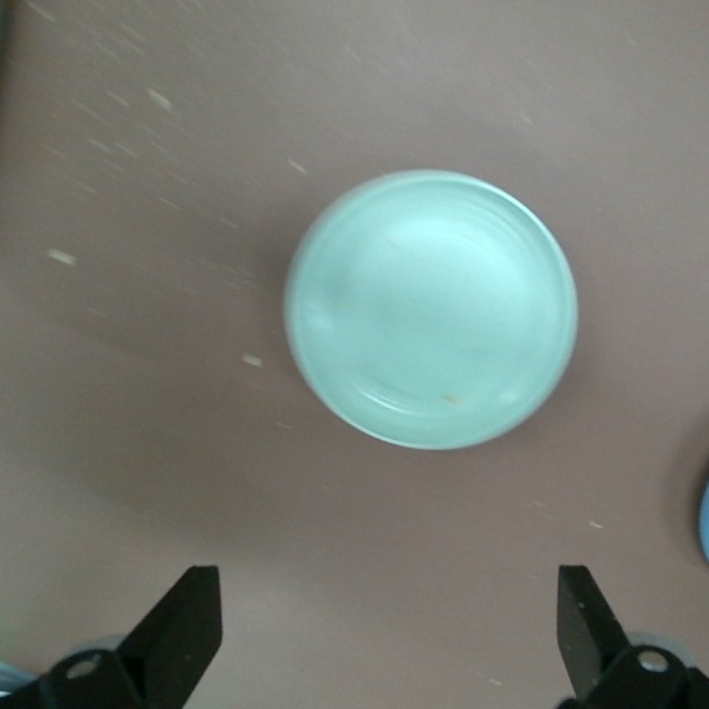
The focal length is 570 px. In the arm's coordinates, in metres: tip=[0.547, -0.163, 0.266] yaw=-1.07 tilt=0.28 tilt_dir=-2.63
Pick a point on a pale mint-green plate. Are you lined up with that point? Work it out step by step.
Pale mint-green plate: pixel (430, 299)
Where the gripper would land: (410, 311)
Gap right in the picture ≈ 0.015 m
Gap up in the picture ≈ 0.009 m
Picture right, in the arm's axes = (cos(yaw), sin(yaw)) = (cos(-1.07), sin(-1.07)) = (0.480, -0.877)
Picture up, in the arm's axes = (-sin(yaw), cos(yaw)) = (0.877, 0.480)
Move = gap right × picture right + gap up × picture up = 0.015 × (0.480, -0.877) + 0.009 × (0.877, 0.480) = (0.015, -0.009) m
Goal = tip + move = (0.547, -0.163) + (0.015, -0.009) = (0.562, -0.172) m
Distance to move = √(0.015² + (-0.009)²) = 0.017 m
Lined up (within 0.02 m)? 0.017 < 0.02, so yes
